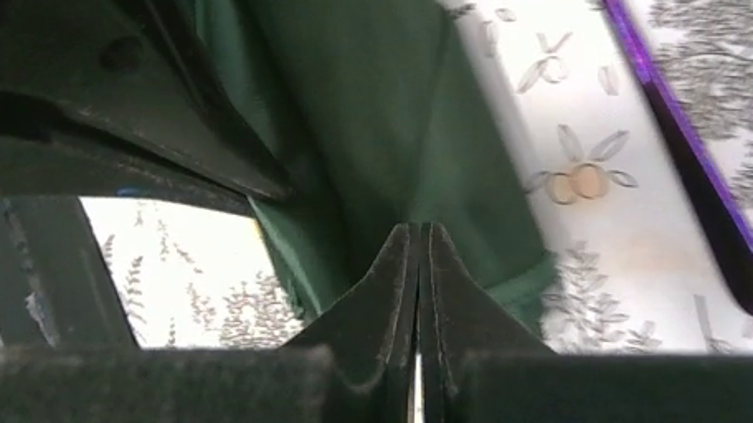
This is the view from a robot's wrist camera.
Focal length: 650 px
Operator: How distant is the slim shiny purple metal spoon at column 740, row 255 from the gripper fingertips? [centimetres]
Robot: ~7.9 cm.
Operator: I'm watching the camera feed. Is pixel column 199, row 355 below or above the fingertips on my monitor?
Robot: Below.
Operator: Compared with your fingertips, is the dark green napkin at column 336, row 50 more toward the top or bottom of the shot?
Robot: Top.
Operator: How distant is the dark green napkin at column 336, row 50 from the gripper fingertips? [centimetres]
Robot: ~7.8 cm.
